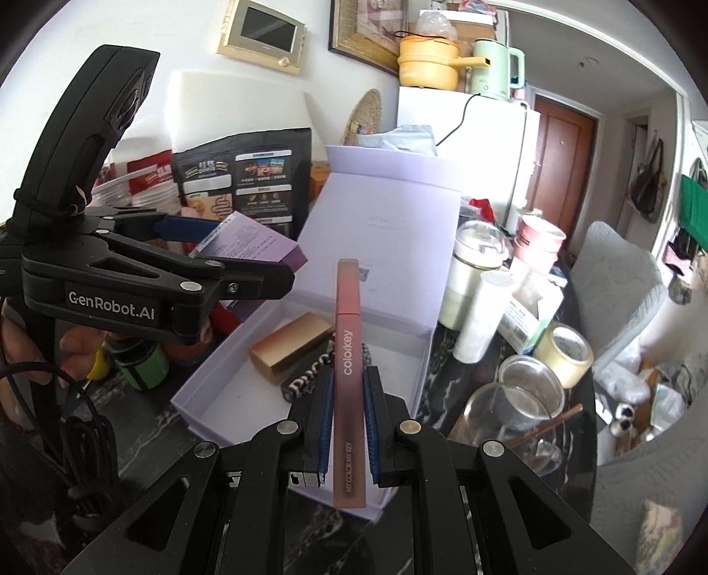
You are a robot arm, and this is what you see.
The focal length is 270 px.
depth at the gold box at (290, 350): 12.2 inches.
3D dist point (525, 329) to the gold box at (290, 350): 13.4 inches.
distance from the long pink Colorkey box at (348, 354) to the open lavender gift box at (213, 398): 9.6 inches.
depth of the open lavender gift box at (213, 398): 11.1 inches.
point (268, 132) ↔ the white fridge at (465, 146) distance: 28.0 inches.
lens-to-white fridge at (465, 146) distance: 29.5 inches.
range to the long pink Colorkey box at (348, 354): 4.9 inches.
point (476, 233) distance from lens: 13.3 inches.
